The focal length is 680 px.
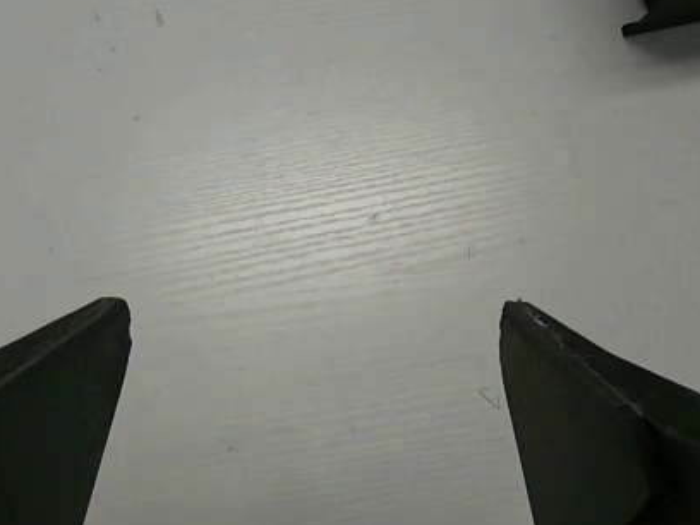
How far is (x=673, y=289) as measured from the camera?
0.327 metres

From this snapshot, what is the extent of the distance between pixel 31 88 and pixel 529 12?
253 millimetres

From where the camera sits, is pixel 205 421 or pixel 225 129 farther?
pixel 225 129

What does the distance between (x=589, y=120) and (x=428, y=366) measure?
14.8 centimetres

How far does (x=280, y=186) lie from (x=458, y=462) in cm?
15.2

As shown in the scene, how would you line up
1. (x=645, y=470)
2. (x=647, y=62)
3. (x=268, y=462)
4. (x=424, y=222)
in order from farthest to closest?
(x=647, y=62) > (x=424, y=222) > (x=268, y=462) > (x=645, y=470)

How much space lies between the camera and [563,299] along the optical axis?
323 millimetres

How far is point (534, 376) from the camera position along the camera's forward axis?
124mm

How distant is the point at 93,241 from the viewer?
1.024ft

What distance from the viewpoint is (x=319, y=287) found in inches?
12.45

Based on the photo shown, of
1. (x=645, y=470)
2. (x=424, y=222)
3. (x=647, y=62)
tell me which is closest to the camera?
(x=645, y=470)

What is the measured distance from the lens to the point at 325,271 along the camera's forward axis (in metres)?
0.318

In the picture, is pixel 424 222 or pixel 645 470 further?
pixel 424 222

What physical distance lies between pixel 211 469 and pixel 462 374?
121 millimetres

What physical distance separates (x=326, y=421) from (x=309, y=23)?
0.639 feet

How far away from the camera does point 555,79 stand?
1.115 feet

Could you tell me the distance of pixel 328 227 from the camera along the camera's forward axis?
0.321 meters

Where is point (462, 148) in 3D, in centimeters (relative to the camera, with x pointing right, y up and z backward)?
(5.5, 5.6, -33.1)

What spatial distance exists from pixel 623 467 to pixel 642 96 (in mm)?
301

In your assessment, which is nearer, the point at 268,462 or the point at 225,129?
the point at 268,462

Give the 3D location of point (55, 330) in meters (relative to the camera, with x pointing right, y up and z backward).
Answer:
(-0.053, -0.012, -0.119)

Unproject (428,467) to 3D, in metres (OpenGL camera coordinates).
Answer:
(0.035, -0.092, -0.307)

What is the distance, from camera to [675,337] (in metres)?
0.324
